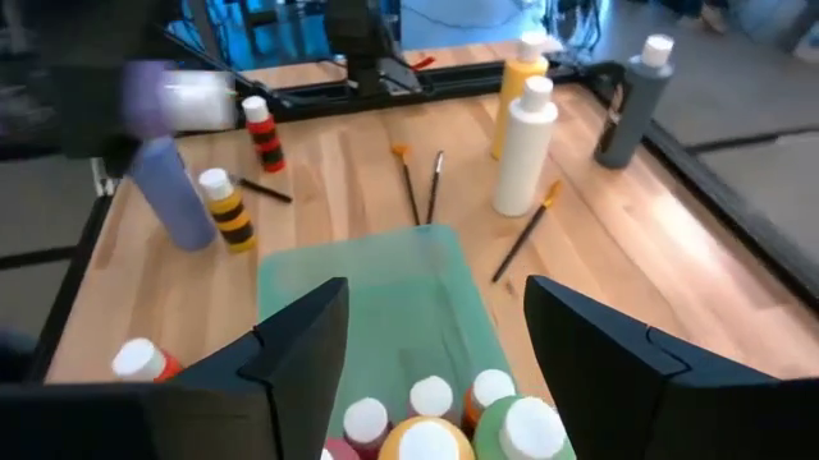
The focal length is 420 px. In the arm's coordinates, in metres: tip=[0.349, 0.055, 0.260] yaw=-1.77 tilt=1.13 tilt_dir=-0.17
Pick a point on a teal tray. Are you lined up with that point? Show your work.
Teal tray: at (422, 332)
Where the gripper would land if lowered vertically: (448, 433)
Gap right in the image ≈ -0.015 m
Gap up in the image ≈ 0.142 m
Image right, in the arm's axes = (cos(yaw), sin(yaw)) = (cos(-1.77), sin(-1.77)) = (-0.198, -0.980)
Image up, in the arm's axes = (-sin(yaw), cos(yaw)) = (0.980, -0.198)
Move = gap right × image right + gap up × image up = -0.015 × (-0.198, -0.980) + 0.142 × (0.980, -0.198) = (0.142, -0.013) m
New position = tip + move = (0.349, 0.055) + (0.142, -0.013) = (0.491, 0.042) m
Distance to move = √(0.142² + (-0.013)²) = 0.143 m
Lined up (within 0.02 m)? 0.143 ≥ 0.02, so no
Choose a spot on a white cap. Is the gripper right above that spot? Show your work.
White cap: at (137, 364)
Where the gripper would land if lowered vertically: (448, 433)
Gap right in the image ≈ -0.206 m
Gap up in the image ≈ 0.064 m
Image right, in the arm's axes = (cos(yaw), sin(yaw)) = (cos(-1.77), sin(-1.77)) = (-0.198, -0.980)
Image up, in the arm's axes = (-sin(yaw), cos(yaw)) = (0.980, -0.198)
Move = gap right × image right + gap up × image up = -0.206 × (-0.198, -0.980) + 0.064 × (0.980, -0.198) = (0.104, 0.189) m
New position = tip + move = (0.349, 0.055) + (0.104, 0.189) = (0.453, 0.244) m
Distance to move = √(0.104² + 0.189²) = 0.216 m
Lined up (within 0.02 m)? 0.216 ≥ 0.02, so no
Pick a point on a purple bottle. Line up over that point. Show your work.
Purple bottle: at (158, 173)
Where the gripper would land if lowered vertically: (448, 433)
Gap right in the image ≈ -0.258 m
Gap up in the image ≈ 0.246 m
Image right, in the arm's axes = (cos(yaw), sin(yaw)) = (cos(-1.77), sin(-1.77)) = (-0.198, -0.980)
Image up, in the arm's axes = (-sin(yaw), cos(yaw)) = (0.980, -0.198)
Move = gap right × image right + gap up × image up = -0.258 × (-0.198, -0.980) + 0.246 × (0.980, -0.198) = (0.292, 0.204) m
New position = tip + move = (0.349, 0.055) + (0.292, 0.204) = (0.641, 0.259) m
Distance to move = √(0.292² + 0.204²) = 0.356 m
Lined up to begin with (within 0.02 m)? 0.356 ≥ 0.02, so no
